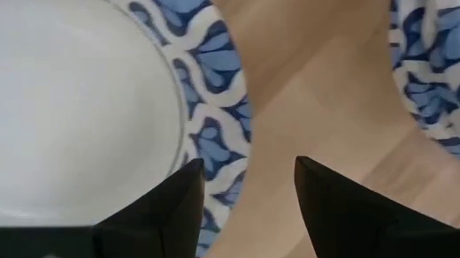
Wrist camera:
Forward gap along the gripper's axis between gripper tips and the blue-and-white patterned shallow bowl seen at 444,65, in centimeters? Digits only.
1.1

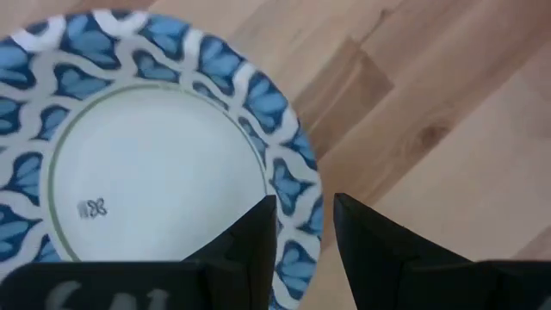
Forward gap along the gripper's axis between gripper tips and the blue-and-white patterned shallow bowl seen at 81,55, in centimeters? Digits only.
3.7

